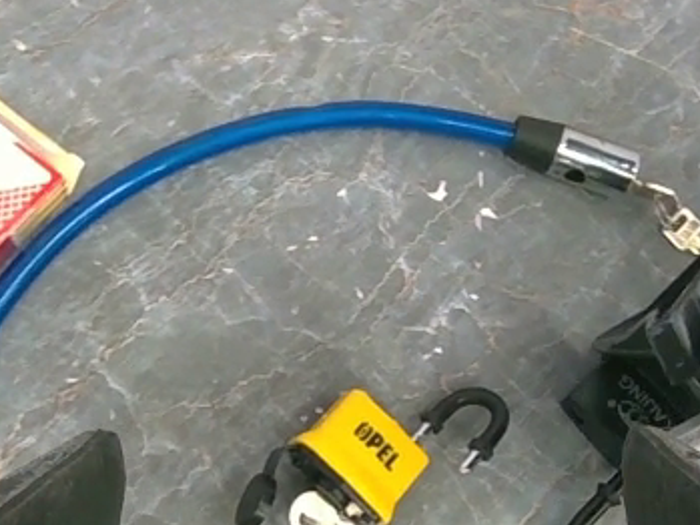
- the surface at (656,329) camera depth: 29.0 centimeters
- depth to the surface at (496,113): 43.2 centimeters
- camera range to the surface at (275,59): 41.8 centimeters
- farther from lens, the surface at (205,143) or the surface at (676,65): The surface at (676,65)
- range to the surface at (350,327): 38.4 centimeters
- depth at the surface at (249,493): 33.7 centimeters
